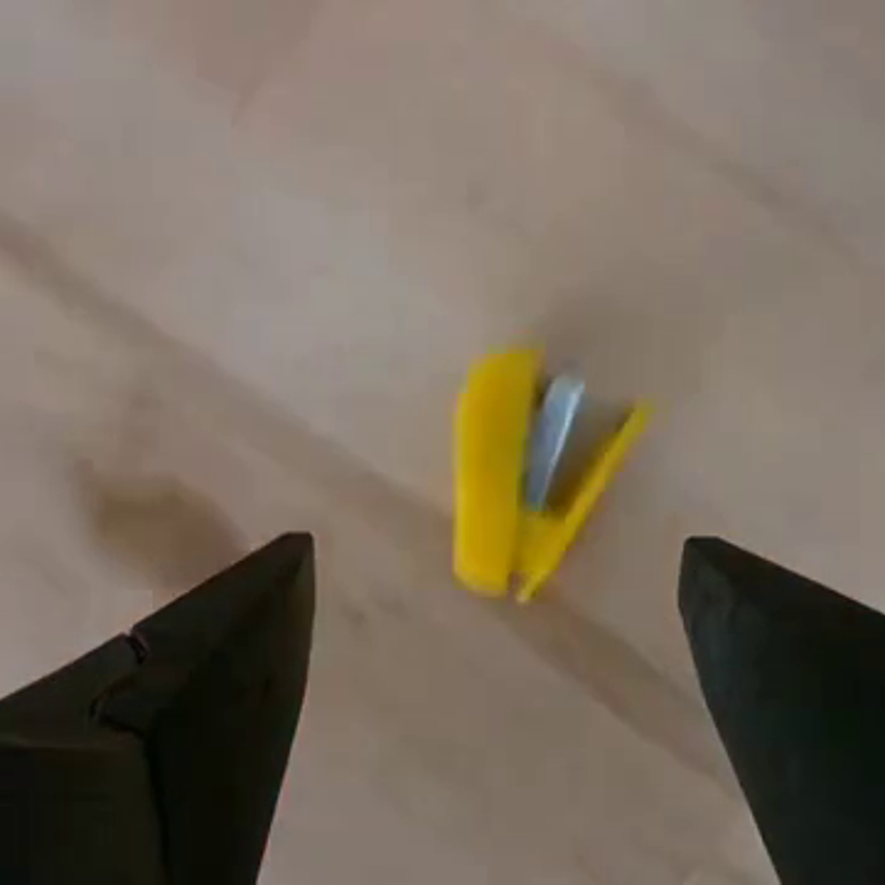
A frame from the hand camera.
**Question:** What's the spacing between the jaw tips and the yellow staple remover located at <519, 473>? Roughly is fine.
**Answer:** It measures 1 in.

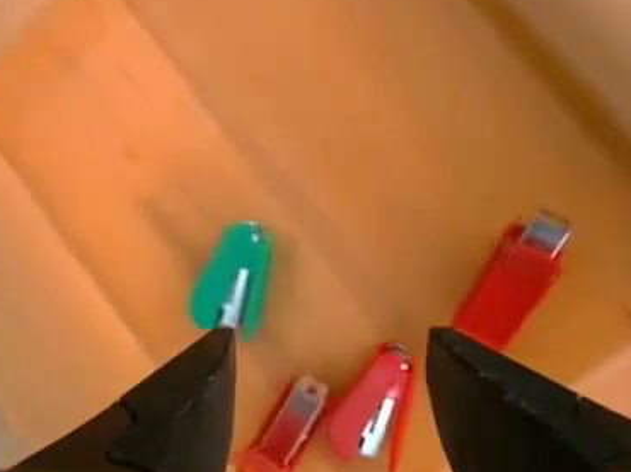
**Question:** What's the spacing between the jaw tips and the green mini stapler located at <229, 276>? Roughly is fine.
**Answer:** It measures 3 in.

